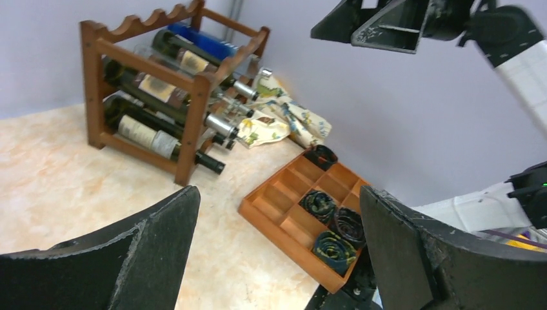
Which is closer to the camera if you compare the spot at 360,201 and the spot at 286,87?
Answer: The spot at 360,201
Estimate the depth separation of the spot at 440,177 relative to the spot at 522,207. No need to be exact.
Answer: About 39 centimetres
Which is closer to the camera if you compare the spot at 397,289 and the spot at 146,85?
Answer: The spot at 397,289
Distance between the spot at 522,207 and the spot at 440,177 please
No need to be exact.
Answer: About 40 centimetres
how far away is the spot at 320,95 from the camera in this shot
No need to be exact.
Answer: About 90 centimetres
